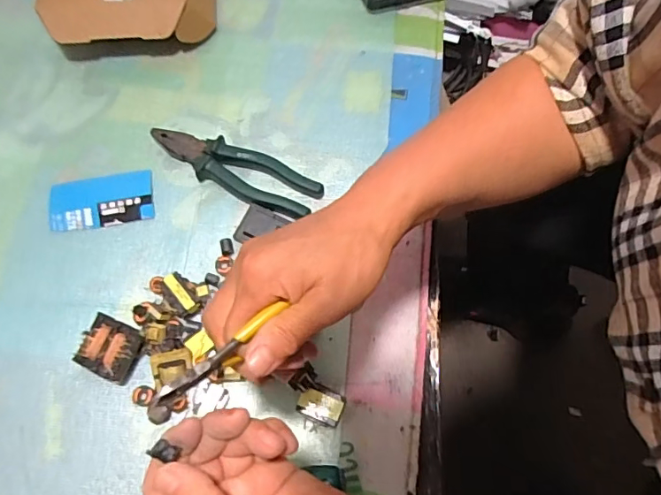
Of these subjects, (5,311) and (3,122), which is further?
(3,122)

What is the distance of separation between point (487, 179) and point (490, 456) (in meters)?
0.542

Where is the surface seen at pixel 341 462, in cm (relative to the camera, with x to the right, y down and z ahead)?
(0.9, 19.2, 45.0)

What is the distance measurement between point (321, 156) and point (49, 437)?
0.381m

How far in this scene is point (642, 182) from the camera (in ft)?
1.013

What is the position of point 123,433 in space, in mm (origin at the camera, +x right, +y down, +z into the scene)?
(-188, 169, 455)

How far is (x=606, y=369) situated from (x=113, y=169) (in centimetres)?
73.2

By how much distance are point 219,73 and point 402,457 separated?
464 millimetres

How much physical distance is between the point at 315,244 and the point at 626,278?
190mm

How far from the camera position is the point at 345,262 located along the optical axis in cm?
27.3

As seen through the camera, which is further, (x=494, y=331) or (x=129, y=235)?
(x=494, y=331)

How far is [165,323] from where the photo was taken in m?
0.478

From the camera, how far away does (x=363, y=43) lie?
0.614 m

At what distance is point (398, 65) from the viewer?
601 mm

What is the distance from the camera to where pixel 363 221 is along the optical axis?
0.948ft

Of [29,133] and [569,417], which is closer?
[29,133]

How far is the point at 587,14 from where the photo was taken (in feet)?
0.991

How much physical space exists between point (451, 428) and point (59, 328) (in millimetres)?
533

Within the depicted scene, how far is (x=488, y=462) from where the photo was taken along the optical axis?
0.719m

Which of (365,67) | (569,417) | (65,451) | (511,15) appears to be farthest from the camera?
(511,15)

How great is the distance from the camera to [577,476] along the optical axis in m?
0.709

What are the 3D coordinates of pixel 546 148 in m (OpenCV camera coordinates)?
(0.136, -0.063, 0.322)

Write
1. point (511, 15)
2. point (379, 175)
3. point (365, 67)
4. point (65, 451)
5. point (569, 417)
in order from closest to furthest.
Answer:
point (379, 175) < point (65, 451) < point (365, 67) < point (569, 417) < point (511, 15)
